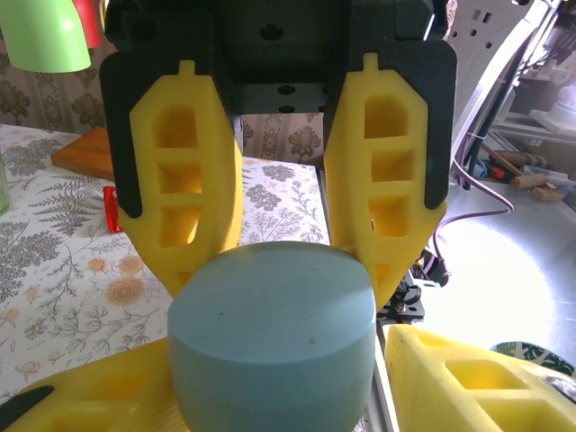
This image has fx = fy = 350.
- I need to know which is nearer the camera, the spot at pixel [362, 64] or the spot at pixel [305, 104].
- the spot at pixel [362, 64]
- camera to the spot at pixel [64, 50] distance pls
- 40.1 centimeters
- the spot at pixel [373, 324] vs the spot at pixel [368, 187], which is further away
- the spot at pixel [368, 187]
